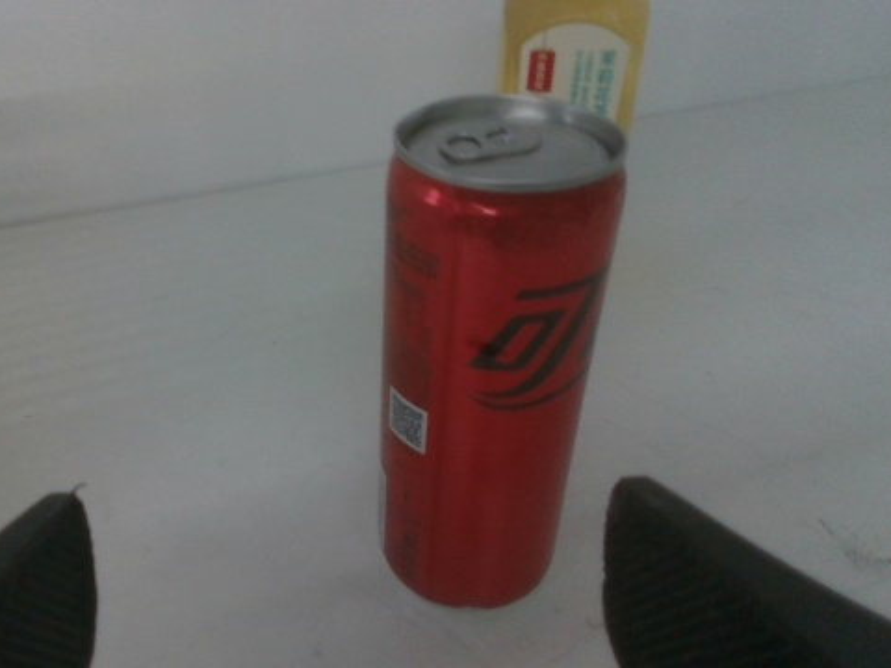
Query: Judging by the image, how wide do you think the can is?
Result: 5.2 centimeters.
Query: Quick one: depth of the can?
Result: 19.7 centimeters.
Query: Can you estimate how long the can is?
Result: 14.9 centimeters.
